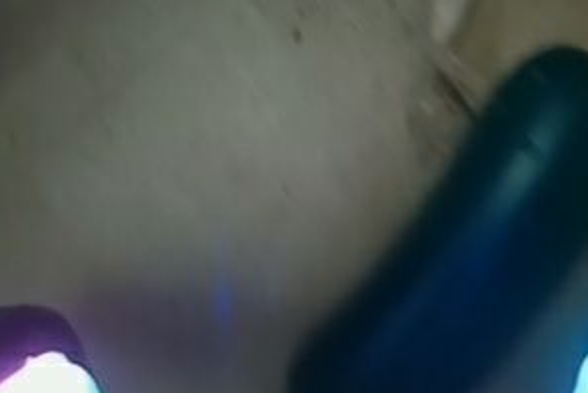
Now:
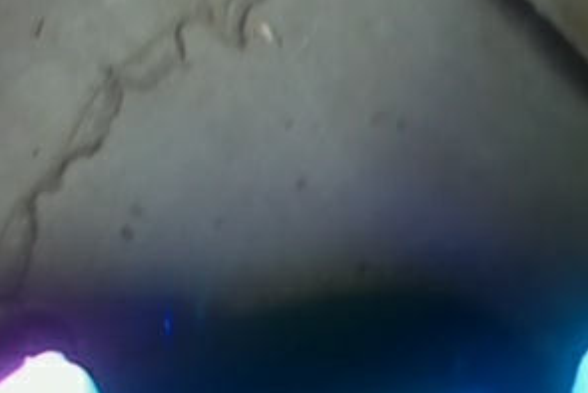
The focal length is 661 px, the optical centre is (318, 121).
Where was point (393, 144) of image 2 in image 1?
out of view
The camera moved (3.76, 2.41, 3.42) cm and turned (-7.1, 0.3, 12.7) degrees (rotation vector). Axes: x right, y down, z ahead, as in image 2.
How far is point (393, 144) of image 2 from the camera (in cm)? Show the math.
Match in image 1: out of view, so can't triangulate
Depth: about 8.8 cm
